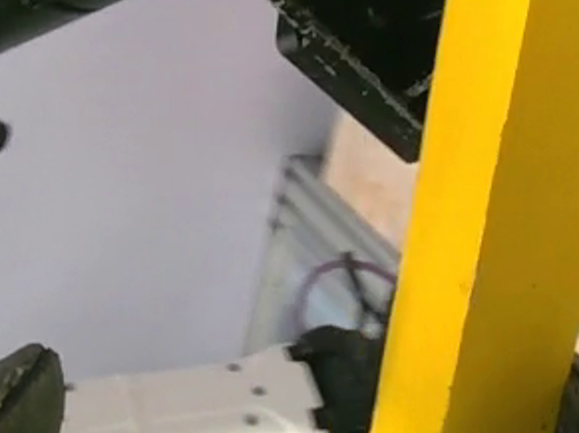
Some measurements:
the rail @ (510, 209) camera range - 111 mm.
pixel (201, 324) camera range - 905 mm.
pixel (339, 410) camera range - 533 mm.
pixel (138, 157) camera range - 778 mm.
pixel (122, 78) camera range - 734 mm.
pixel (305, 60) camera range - 149 mm.
